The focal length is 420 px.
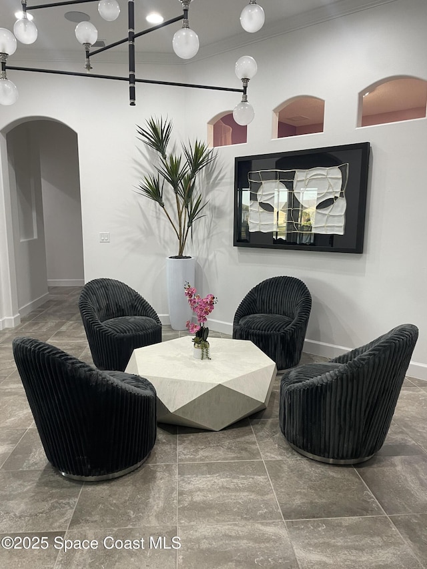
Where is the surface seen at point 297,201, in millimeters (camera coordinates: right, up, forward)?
(866, 856, 4281)

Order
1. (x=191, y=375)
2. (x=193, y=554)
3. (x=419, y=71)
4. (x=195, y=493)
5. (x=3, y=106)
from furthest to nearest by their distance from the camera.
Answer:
(x=3, y=106)
(x=419, y=71)
(x=191, y=375)
(x=195, y=493)
(x=193, y=554)

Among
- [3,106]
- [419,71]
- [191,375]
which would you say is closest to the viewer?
[191,375]

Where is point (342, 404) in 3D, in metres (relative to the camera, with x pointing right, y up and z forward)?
(0.70, -0.65, 2.25)

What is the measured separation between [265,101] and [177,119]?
4.00 feet

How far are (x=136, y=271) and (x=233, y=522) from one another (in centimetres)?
378

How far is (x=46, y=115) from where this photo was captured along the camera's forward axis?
5012 mm

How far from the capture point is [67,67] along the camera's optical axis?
5008 mm

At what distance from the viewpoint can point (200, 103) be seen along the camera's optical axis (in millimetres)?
4977

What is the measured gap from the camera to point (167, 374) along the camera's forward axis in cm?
274

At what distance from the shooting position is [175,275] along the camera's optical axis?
5.02 meters

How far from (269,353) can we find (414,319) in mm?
1314

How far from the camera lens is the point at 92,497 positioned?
211 cm

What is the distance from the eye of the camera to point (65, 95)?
196 inches

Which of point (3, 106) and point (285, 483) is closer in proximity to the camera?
point (285, 483)

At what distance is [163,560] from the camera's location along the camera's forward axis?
175cm

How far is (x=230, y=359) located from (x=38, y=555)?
1655 mm

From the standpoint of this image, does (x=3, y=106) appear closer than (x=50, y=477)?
No

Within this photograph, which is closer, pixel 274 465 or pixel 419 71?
pixel 274 465

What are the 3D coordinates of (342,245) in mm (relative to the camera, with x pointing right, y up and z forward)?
(1244, 373, 4020)

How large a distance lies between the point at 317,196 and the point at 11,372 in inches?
132

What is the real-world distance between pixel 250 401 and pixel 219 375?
0.28m

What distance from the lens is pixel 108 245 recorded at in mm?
5262
